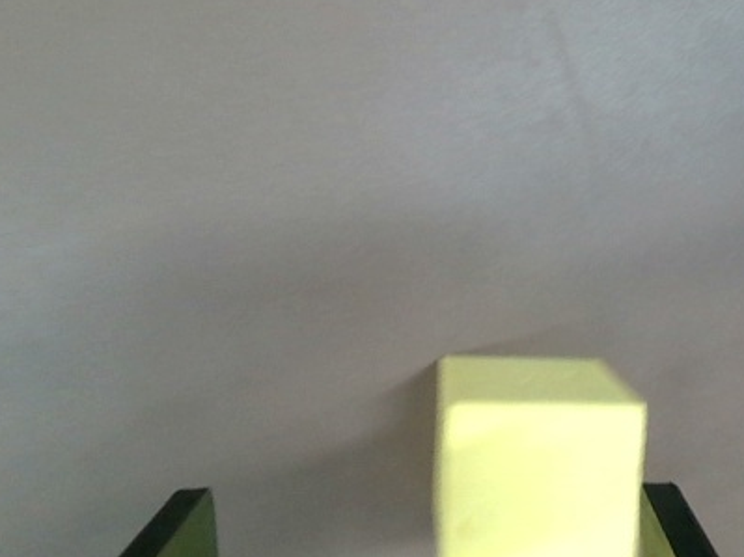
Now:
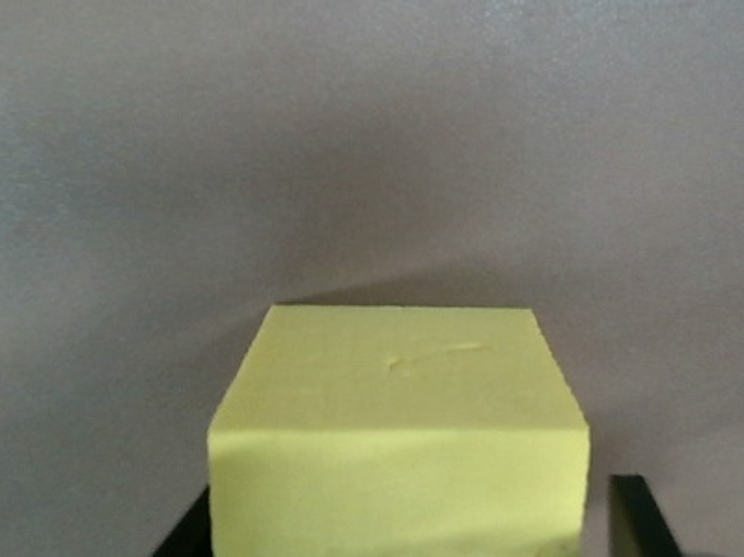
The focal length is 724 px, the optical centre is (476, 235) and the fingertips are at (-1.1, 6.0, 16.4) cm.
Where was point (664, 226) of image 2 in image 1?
[675, 308]
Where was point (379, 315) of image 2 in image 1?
[511, 361]
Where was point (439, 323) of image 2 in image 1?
[544, 365]
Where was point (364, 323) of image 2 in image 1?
[504, 364]
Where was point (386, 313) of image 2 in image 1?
[515, 360]
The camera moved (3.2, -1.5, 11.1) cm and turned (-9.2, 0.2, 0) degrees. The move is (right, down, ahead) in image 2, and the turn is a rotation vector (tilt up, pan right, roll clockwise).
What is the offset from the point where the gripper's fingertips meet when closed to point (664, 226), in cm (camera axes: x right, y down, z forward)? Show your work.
In image 1: (675, 308)
Lens distortion: small
Corrected for the turn = (675, 308) rotated by (9.2, -0.2, 0) degrees = (672, 191)
Shift in y = 191 - 226 = -35 px
Pixels from centre = 191 - 235 = -44 px
Depth = (focal length × move down - pixels from centre × move ahead) / shift = (724 × (-1.5) - (-44) × 11.1) / (-35) = (-1086 - (-488.4)) / (-35) = -597.6 / (-35) = 17.1 cm
Right of the camera = (x - centre x) × depth / focal length = (664 - 476) × 17.1 / 724 = 4.4 cm
Down from the camera = (y - centre y) × depth / focal length = (226 - 235) × 17.1 / 724 = -0.2 cm
From the fingertips = (right, down, depth) - fingertips = (4.4, -0.2, 17.1) - (-1.1, 6.0, 16.4) = (5.5, -6.2, 0.7) cm
If I closed now, would that point be between the fingertips? no
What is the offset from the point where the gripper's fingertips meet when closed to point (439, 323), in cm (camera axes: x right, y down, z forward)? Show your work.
In image 1: (544, 365)
Lens distortion: small
Corrected for the turn = (544, 365) rotated by (9.2, -0.2, 0) degrees = (540, 247)
Shift in x = 540 - 439 = 101 px
Pixels from centre = 540 - 476 = 64 px
Depth = (focal length × move right - pixels from centre × move ahead) / shift = (724 × 3.2 - 64 × 11.1) / 101 = (2316.8 - 710.4) / 101 = 1606.4 / 101 = 15.9 cm
Right of the camera = (x - centre x) × depth / focal length = (439 - 476) × 15.9 / 724 = -0.8 cm
Down from the camera = (y - centre y) × depth / focal length = (323 - 235) × 15.9 / 724 = 1.9 cm
From the fingertips = (right, down, depth) - fingertips = (-0.8, 1.9, 15.9) - (-1.1, 6.0, 16.4) = (0.3, -4.1, -0.5) cm
If I closed now, would that point be between the fingertips? no
